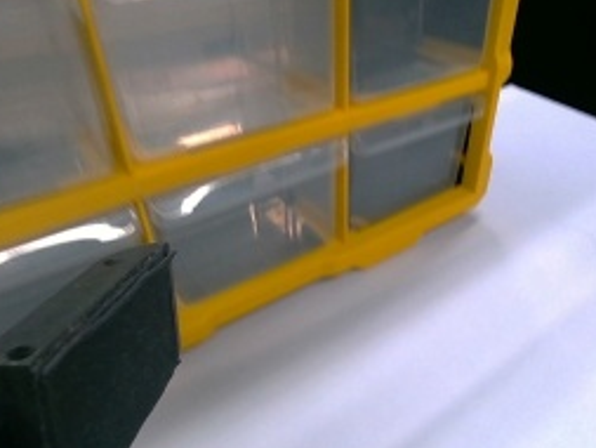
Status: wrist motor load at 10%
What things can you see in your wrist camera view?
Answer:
A drawer organizer and a dark gripper finger
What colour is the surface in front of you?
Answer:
White
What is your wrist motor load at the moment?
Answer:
10%
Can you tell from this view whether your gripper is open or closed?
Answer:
No, only one finger is visible
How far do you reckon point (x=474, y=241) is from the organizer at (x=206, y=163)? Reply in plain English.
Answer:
Roughly 22.2 cm in a straight line.
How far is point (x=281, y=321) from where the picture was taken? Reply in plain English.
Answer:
Roughly 32.5 cm.
